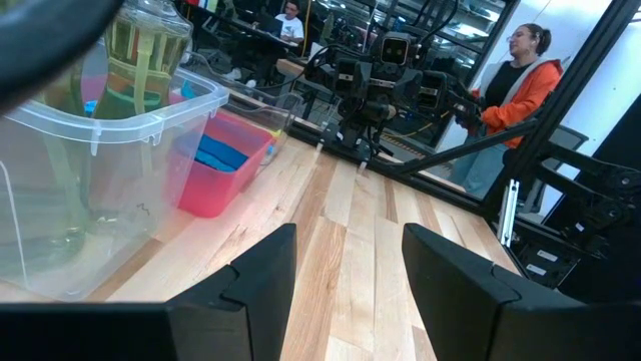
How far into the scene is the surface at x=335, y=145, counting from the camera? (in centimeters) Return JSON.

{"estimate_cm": 73.9}

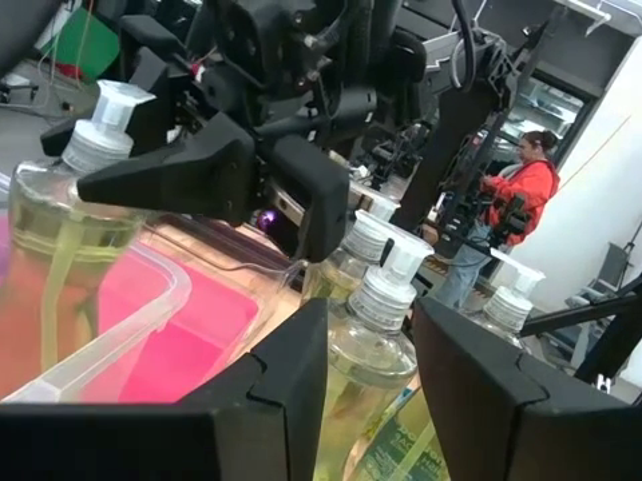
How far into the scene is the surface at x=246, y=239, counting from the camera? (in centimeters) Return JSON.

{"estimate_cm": 78.5}

